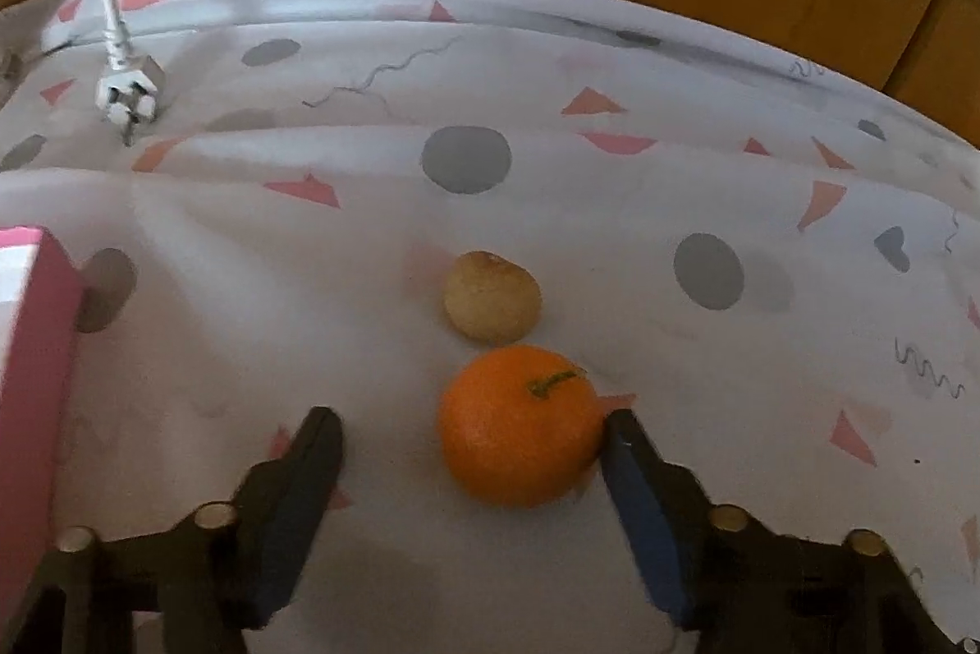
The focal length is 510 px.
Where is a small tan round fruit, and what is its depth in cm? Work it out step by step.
Pixel: (489, 297)
Edge pixels: (446, 279), (536, 322)
Apparent size = sqrt((536 - 446)^2 + (322 - 279)^2) = 100 px
Actual size ≈ 2.8 cm
Distance = focal length * actual size / apparent size = 510 * 2.8 / 100 = 14.3 cm
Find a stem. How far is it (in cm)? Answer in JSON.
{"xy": [544, 385], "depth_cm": 10.6}
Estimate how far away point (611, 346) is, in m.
0.153
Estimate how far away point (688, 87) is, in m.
0.241
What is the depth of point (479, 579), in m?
0.107
